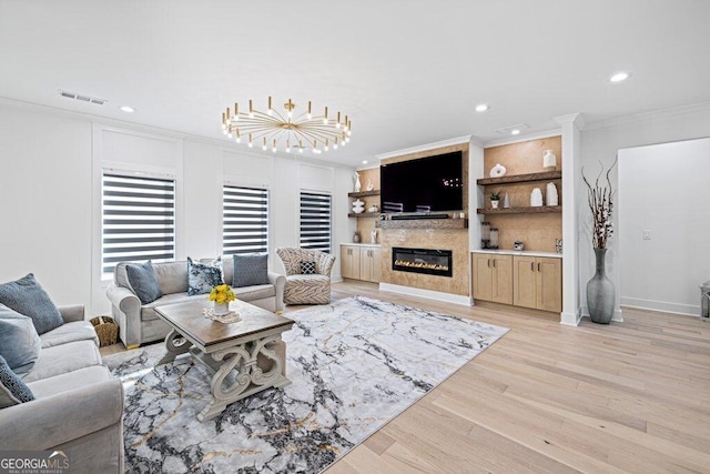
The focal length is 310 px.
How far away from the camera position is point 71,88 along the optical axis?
129 inches

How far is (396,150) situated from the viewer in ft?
19.8

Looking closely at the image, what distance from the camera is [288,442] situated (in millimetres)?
1908

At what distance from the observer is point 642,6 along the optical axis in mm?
2076

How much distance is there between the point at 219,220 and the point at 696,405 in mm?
6005

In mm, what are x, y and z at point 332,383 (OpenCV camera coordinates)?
(-195, 1254, 2631)

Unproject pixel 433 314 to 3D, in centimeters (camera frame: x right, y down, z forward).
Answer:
(118, 118, 465)

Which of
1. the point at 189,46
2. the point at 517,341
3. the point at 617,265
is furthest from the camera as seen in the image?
the point at 617,265

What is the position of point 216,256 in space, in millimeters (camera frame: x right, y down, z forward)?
(-2359, 341, 5246)

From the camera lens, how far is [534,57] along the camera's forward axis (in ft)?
8.87

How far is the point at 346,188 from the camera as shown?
7633 mm

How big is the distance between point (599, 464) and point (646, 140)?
4296mm

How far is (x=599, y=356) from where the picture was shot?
10.4ft

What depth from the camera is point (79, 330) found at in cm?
262

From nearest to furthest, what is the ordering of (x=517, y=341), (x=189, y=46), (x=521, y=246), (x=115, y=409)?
1. (x=115, y=409)
2. (x=189, y=46)
3. (x=517, y=341)
4. (x=521, y=246)

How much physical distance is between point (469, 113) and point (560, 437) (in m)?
3.62

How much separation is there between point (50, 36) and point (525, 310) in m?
6.18

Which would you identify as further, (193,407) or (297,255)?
(297,255)

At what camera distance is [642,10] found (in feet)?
6.95

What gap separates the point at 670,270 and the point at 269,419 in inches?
238

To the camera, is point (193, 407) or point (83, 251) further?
point (83, 251)

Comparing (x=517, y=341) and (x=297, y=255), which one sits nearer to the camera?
(x=517, y=341)

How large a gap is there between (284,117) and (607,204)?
4629 mm
